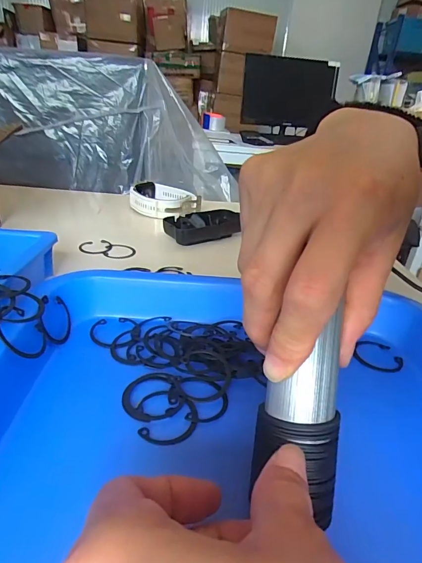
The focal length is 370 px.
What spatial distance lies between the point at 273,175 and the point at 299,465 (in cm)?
11.7

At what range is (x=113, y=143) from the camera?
0.624 meters

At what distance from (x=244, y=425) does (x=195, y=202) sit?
41.6cm

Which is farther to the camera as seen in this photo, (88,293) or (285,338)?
(88,293)

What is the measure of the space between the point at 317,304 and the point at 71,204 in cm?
60.8

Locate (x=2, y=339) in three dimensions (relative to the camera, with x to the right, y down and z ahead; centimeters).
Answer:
(-11.7, 3.2, 20.5)

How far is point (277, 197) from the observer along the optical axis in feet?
0.510

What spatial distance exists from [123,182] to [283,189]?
54.5 cm

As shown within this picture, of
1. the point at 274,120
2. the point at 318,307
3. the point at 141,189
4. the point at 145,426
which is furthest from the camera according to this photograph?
the point at 274,120

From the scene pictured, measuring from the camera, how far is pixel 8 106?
59.9 cm

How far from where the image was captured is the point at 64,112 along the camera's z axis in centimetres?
61.0

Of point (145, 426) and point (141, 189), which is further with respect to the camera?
point (141, 189)

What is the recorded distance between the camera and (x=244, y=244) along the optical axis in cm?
17.6

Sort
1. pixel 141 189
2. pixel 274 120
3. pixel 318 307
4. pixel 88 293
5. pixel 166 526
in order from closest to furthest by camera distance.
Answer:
pixel 166 526, pixel 318 307, pixel 88 293, pixel 141 189, pixel 274 120

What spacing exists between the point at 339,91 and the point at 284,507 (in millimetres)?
2179

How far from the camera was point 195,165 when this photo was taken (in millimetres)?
678

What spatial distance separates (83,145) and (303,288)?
609 mm

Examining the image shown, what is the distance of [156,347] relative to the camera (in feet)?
0.833

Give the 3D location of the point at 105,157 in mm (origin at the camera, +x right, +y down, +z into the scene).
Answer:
(-184, -215, 637)

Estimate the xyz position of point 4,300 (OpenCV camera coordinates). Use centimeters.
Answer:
(-12.6, 1.2, 22.3)

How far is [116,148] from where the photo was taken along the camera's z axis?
626 millimetres

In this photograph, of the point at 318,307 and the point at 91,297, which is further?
the point at 91,297

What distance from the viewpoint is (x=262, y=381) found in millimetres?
230
